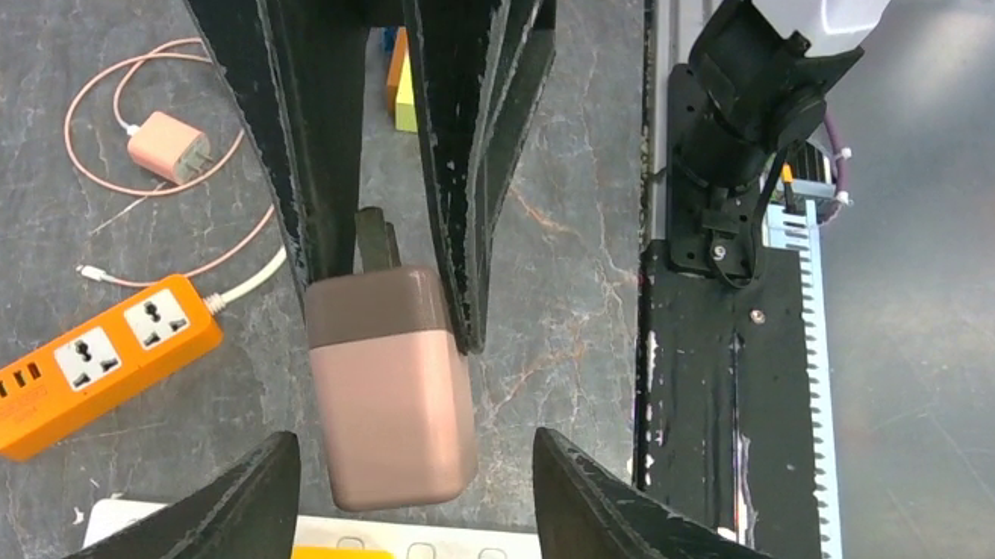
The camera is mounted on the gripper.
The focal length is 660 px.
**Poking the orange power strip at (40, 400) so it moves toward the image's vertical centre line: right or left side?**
Left

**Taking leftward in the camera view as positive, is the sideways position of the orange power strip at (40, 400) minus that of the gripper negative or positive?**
Positive

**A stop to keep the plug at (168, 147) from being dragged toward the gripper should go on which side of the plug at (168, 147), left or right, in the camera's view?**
Right

